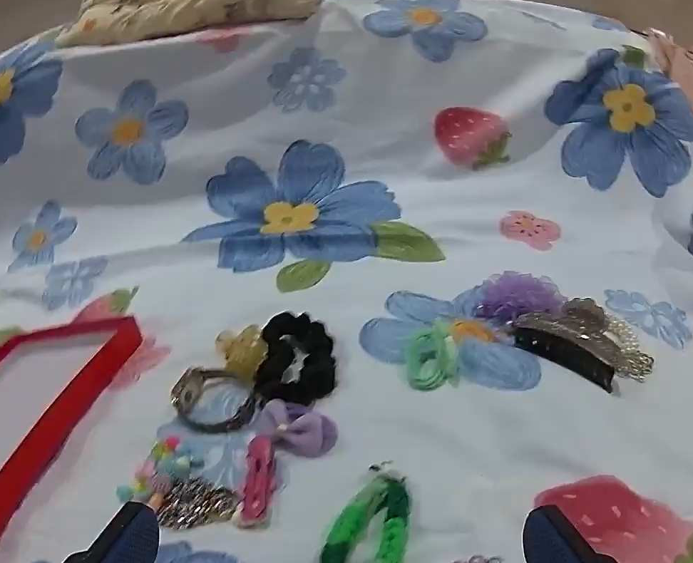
Input: Of pixel (421,413) and pixel (460,169), which has the smaller depth? Reply in plain English.
Output: Comparing pixel (421,413) and pixel (460,169), the smaller distance from the camera belongs to pixel (421,413).
Input: How far from the camera would you say pixel (339,6) is? Report lengths in cm. Roughly is fine. Reply in plain English.
Output: The z-distance from the camera to pixel (339,6) is 60 centimeters.
Input: Looking at this photo, what's the depth of pixel (207,454)? Report lengths in cm. Roughly is fine. Reply in plain English.
Output: Along the camera's viewing axis, pixel (207,454) is 26 centimeters out.
Input: Which is more close to camera, pixel (128,363) or pixel (290,130)? Reply in plain English.
Output: Of pixel (128,363) and pixel (290,130), the shallower in depth is pixel (128,363).
Input: Give the depth of pixel (523,51) relative to the camera. Report lengths in cm. Roughly is fine. Reply in plain English.
Output: Pixel (523,51) is at a depth of 58 centimeters.
Input: Find the distance between pixel (290,130) and pixel (128,363). Report lengths in cm. Roughly is fine. Reply in plain English.
Output: Going straight from pixel (290,130) to pixel (128,363) covers 41 centimeters.
